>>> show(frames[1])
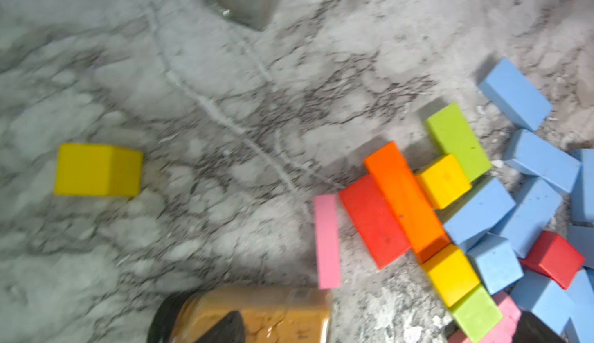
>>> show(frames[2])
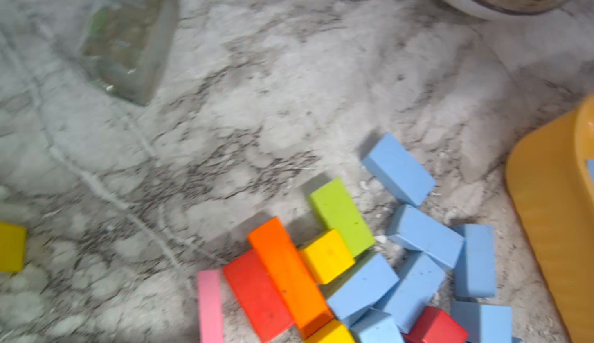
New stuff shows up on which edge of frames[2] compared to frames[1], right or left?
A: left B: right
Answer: B: right
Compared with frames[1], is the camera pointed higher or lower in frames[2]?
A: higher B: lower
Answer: A: higher
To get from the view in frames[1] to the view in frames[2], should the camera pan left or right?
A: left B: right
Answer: B: right
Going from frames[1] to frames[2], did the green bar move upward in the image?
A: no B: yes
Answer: A: no
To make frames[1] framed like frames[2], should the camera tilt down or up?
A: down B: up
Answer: B: up
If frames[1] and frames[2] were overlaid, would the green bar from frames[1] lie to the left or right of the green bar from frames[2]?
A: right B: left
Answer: A: right
